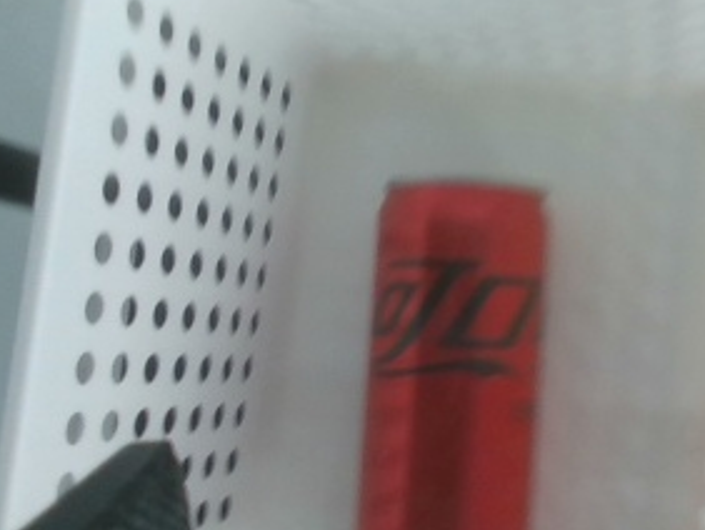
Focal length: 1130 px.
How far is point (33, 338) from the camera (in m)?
0.249
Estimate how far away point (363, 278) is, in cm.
38.2
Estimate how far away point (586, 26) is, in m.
0.321
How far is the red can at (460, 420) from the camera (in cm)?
32.6
